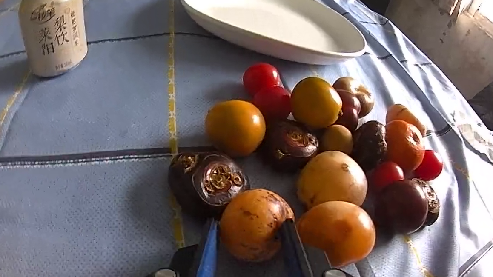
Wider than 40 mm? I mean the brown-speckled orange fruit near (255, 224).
no
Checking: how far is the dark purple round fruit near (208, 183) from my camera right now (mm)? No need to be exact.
139 mm
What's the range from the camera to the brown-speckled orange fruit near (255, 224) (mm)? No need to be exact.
114 mm
